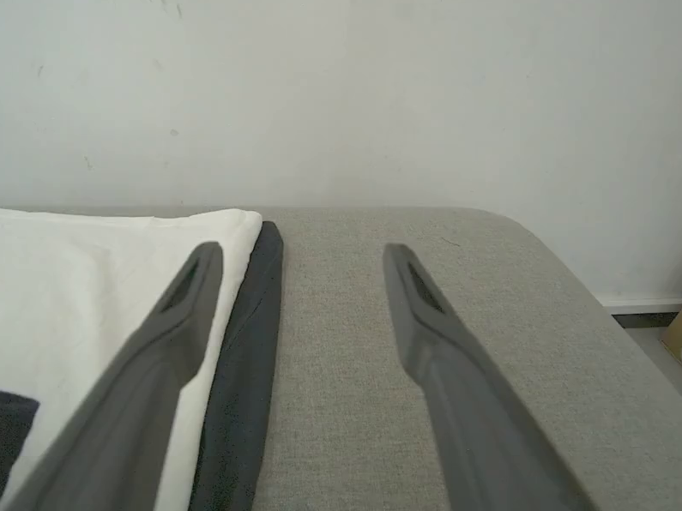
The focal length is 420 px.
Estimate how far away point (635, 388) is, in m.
0.296
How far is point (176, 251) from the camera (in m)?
0.386
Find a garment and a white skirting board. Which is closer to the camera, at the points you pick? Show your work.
Garment: at (236, 417), depth ≈ 24.5 cm
White skirting board: at (663, 303), depth ≈ 77.7 cm
Comparison: 24.5 < 77.7
Closer: garment
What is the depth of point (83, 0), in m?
0.469
